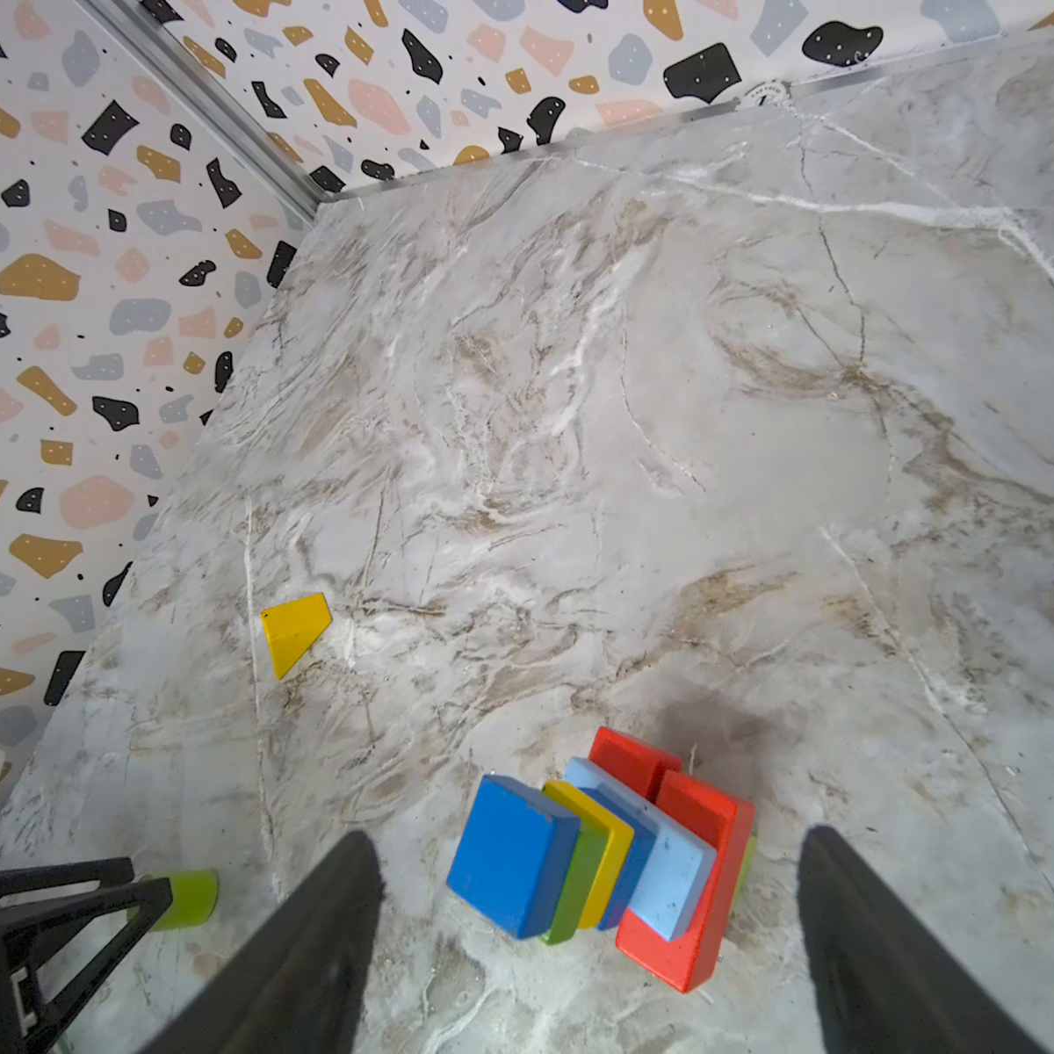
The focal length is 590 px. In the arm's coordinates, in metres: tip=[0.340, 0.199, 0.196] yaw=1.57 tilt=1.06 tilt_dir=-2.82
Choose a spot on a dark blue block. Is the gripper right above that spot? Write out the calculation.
Dark blue block: at (639, 832)
Where the gripper would land: (804, 868)
Error right in the picture ~ -0.039 m
Error up in the picture ~ 0.010 m
Picture right, in the arm's axes = (cos(yaw), sin(yaw)) = (cos(1.57), sin(1.57)) = (0.001, 1.000)
Picture up, in the arm's axes = (-sin(yaw), cos(yaw)) = (-1.000, 0.001)
Move = error right * picture right + error up * picture up = -0.039 * (0.001, 1.000) + 0.010 * (-1.000, 0.001) = (-0.010, -0.039) m
Target = tip + move = (0.340, 0.199) + (-0.010, -0.039) = (0.330, 0.160) m
Length of the move = sqrt((-0.010)**2 + (-0.039)**2) = 0.040 m
Lined up (within 0.02 m)? 0.040 >= 0.02, so no
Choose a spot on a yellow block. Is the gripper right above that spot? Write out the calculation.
Yellow block: at (294, 624)
Where the gripper would land: (804, 868)
Error right in the picture ~ -0.317 m
Error up in the picture ~ 0.143 m
Picture right, in the arm's axes = (cos(yaw), sin(yaw)) = (cos(1.57), sin(1.57)) = (0.001, 1.000)
Picture up, in the arm's axes = (-sin(yaw), cos(yaw)) = (-1.000, 0.001)
Move = error right * picture right + error up * picture up = -0.317 * (0.001, 1.000) + 0.143 * (-1.000, 0.001) = (-0.143, -0.317) m
Target = tip + move = (0.340, 0.199) + (-0.143, -0.317) = (0.197, -0.118) m
Length of the move = sqrt((-0.143)**2 + (-0.317)**2) = 0.348 m
Lined up (within 0.02 m)? 0.348 >= 0.02, so no
